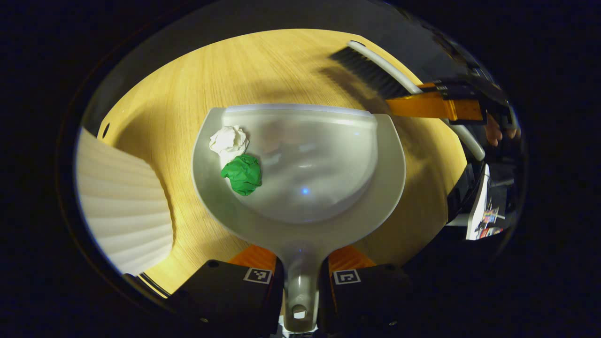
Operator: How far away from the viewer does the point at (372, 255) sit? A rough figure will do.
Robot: 6 inches
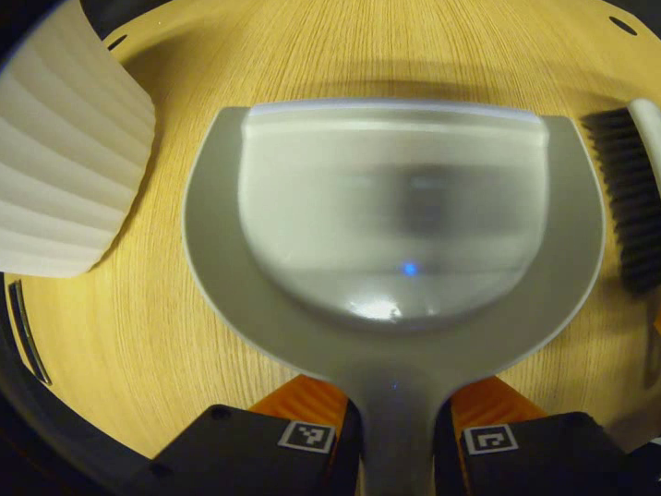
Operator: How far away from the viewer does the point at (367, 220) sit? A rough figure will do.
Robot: 5 inches
